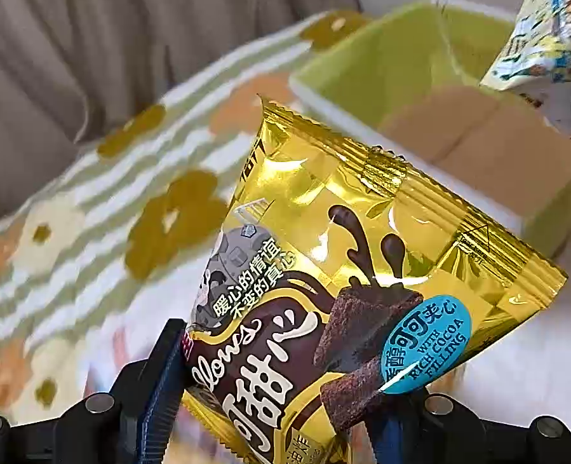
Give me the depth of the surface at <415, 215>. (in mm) 79 mm
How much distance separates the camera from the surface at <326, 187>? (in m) 0.088 m
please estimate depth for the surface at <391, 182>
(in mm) 82 mm
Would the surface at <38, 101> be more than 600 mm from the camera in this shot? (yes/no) yes
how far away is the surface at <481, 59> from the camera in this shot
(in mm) 437 mm
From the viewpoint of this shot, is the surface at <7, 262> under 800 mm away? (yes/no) no
